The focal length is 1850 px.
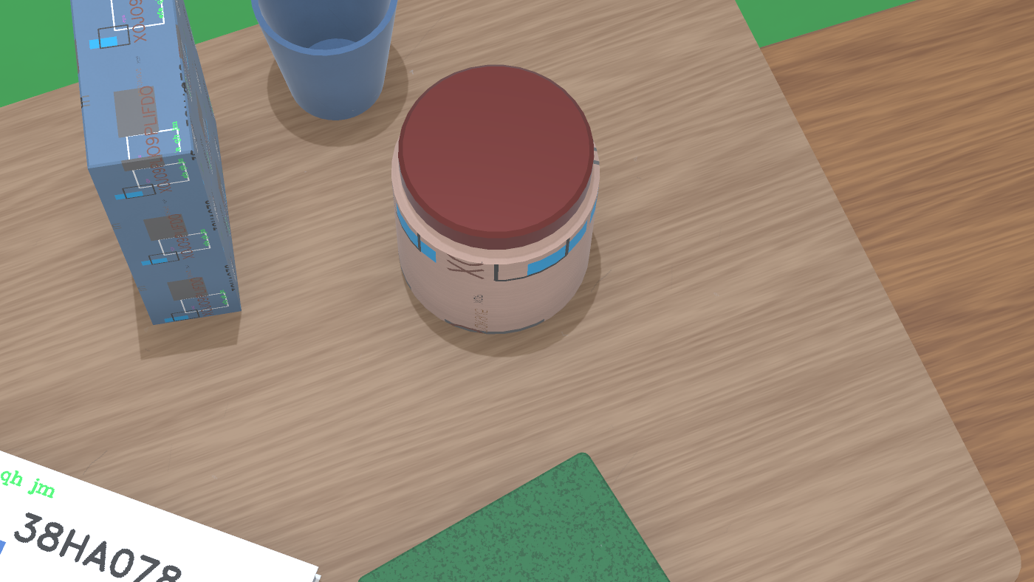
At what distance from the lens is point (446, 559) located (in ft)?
2.50

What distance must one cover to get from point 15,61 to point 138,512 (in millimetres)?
619

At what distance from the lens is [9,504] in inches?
31.12

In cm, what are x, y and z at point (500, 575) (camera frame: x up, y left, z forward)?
(-11.7, 0.7, 76.0)

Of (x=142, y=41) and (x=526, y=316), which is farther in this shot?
(x=526, y=316)

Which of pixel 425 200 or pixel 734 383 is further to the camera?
pixel 734 383

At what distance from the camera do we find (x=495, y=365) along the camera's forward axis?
0.84 m

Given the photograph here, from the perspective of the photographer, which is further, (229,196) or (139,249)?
(229,196)

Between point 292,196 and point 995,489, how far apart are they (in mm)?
347

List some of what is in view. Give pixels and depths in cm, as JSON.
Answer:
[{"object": "cup", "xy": [332, 71], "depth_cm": 82.8}, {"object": "jar", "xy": [495, 198], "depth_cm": 75.6}]

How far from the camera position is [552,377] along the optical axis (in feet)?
2.74

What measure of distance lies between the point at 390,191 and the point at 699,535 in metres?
0.22

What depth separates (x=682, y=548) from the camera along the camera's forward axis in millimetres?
804

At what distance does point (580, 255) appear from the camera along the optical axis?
0.81 metres

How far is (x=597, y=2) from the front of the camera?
91.4cm

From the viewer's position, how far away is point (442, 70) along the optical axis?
35.31 inches

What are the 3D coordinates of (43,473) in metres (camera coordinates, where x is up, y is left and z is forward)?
(-0.078, 0.204, 0.796)

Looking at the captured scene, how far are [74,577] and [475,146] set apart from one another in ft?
0.81
